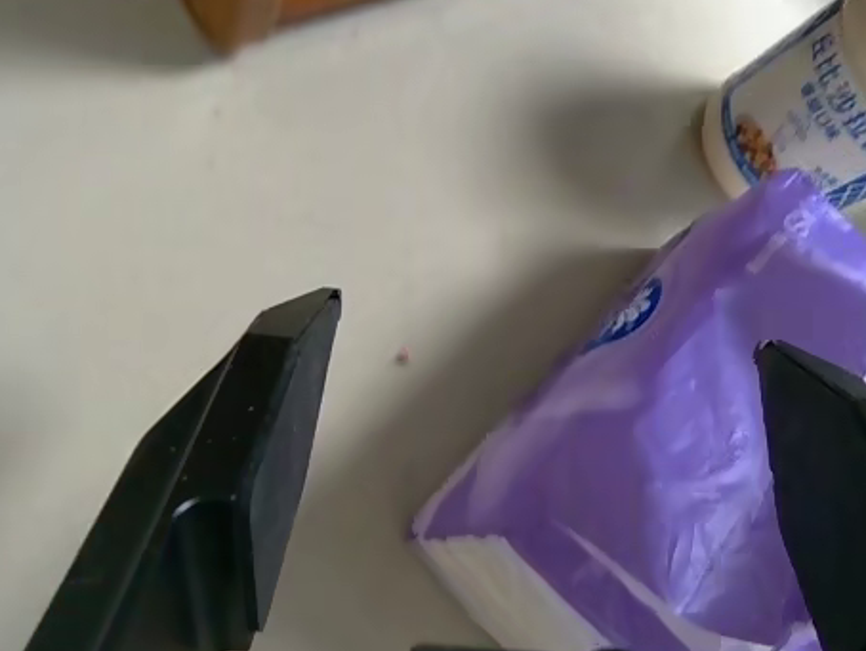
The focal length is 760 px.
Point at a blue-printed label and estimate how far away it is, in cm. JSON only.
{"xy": [794, 111], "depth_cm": 20.7}
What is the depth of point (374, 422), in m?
0.168
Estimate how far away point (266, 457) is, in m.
0.074
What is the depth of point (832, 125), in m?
0.199
